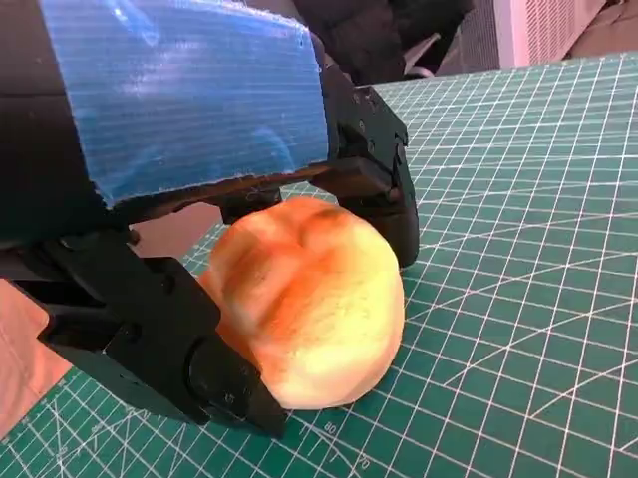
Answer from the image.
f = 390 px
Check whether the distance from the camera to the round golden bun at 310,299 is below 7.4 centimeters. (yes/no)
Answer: No
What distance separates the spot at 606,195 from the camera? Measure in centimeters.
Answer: Roughly 15.9 centimeters.
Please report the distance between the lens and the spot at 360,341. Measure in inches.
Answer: That's 4.2 inches.
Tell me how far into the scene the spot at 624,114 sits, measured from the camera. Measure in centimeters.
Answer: 19.2 centimeters, roughly.
